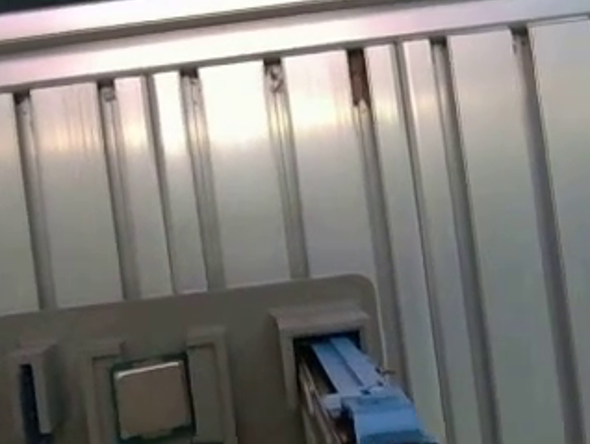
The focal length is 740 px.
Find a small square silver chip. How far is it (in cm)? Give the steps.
Position in the image: (151, 396)
Edge pixels: (148, 362), (157, 438)
Apparent size = sqrt((157 - 148)^2 + (438 - 362)^2) = 77 px
Physical size ≈ 3.4 cm
Distance from the camera = focal length * physical size / apparent size = 740 * 3.4 / 77 = 32.7 cm
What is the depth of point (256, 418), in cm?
33.5
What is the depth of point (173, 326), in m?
0.336
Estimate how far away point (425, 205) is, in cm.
35.1
